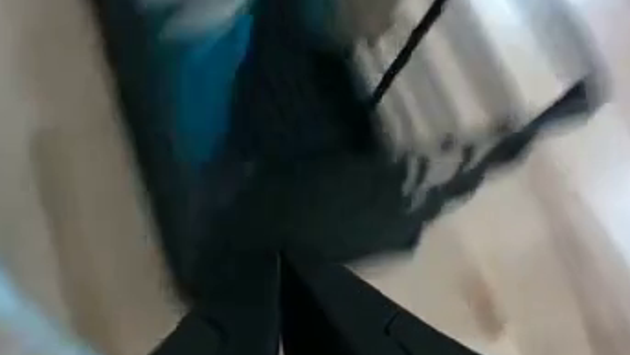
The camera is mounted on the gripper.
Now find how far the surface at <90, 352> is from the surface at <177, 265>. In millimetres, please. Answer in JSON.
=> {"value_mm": 35}
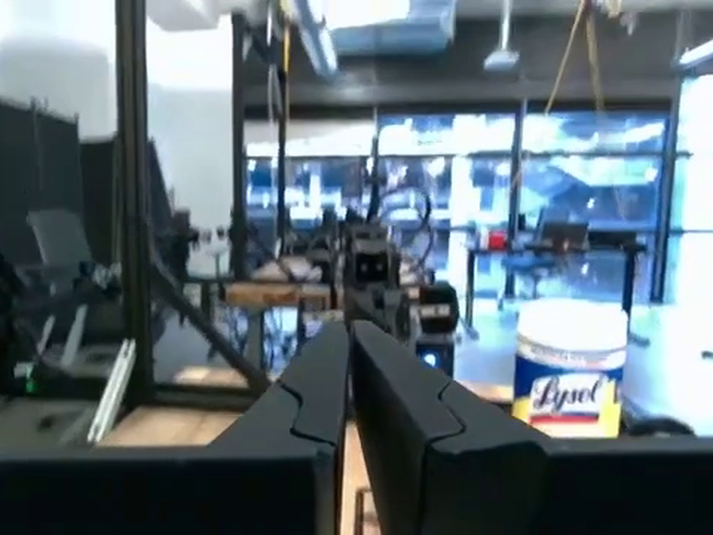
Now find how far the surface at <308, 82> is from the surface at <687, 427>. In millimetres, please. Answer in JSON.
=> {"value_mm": 4372}
